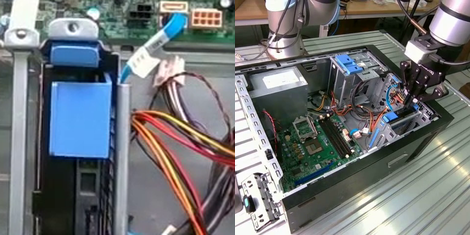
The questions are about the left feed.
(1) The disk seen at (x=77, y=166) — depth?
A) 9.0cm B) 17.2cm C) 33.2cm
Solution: B) 17.2cm
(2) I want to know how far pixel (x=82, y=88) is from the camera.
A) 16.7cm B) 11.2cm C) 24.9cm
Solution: A) 16.7cm
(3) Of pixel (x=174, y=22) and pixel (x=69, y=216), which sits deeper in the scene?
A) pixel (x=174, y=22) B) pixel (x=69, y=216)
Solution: A) pixel (x=174, y=22)
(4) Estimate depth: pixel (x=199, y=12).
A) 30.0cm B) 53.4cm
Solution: A) 30.0cm
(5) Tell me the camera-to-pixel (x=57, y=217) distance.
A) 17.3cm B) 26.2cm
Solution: A) 17.3cm
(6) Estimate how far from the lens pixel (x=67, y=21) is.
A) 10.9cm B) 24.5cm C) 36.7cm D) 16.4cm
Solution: D) 16.4cm
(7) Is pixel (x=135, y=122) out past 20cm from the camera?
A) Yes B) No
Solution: A) Yes
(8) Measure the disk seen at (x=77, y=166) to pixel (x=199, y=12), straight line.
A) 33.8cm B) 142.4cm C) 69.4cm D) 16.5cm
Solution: D) 16.5cm
